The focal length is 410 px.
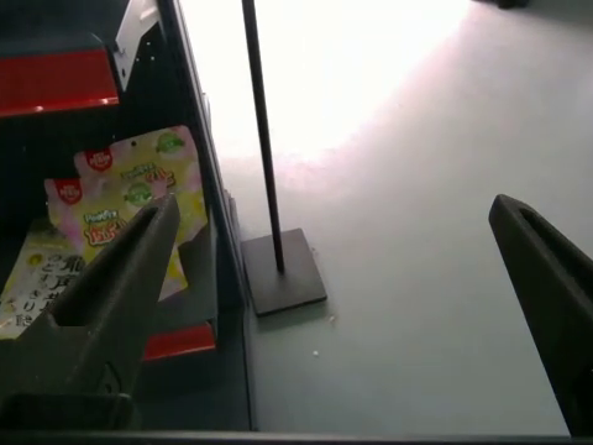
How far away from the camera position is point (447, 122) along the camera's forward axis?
1866 millimetres

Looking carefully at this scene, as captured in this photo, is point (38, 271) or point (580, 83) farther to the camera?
point (580, 83)

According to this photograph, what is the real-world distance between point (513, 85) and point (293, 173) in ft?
4.309

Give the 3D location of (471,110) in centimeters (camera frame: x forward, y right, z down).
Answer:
(192.8, 83.4, -53.2)

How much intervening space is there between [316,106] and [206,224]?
132.4cm

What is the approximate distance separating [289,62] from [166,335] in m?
1.881

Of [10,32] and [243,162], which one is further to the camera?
[243,162]

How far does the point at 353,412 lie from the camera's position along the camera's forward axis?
1.040 meters

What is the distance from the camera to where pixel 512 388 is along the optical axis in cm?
107.2

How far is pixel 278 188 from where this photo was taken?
1.578 m

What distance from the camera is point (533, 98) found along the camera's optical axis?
6.597 ft

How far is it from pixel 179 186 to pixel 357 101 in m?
1.476

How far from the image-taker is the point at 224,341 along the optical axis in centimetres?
100.5

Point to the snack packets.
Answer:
(93,197)

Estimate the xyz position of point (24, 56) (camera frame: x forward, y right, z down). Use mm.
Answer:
(302, -200, -122)

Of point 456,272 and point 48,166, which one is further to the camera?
point 456,272

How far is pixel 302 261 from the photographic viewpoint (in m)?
1.306

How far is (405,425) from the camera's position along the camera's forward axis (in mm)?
1004
